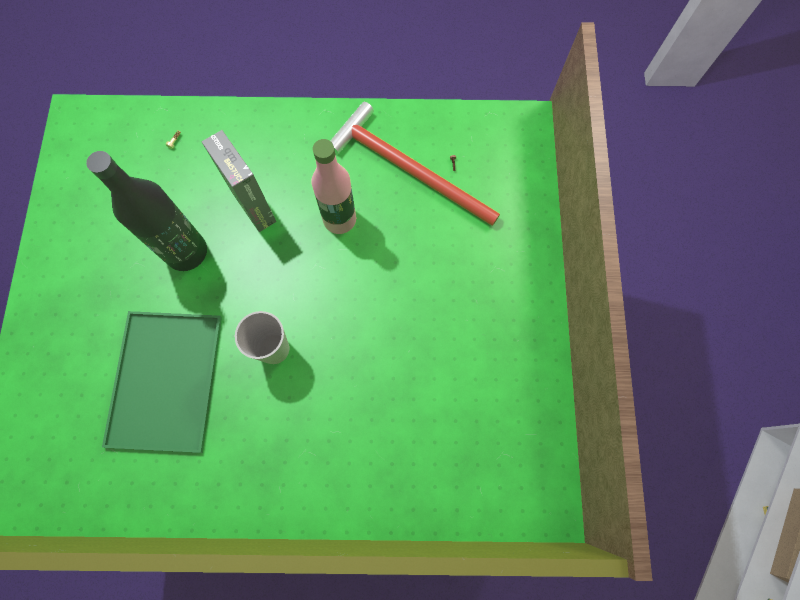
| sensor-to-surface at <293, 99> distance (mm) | 1080 |
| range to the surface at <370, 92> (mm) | 2145 |
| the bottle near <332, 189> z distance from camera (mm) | 855 |
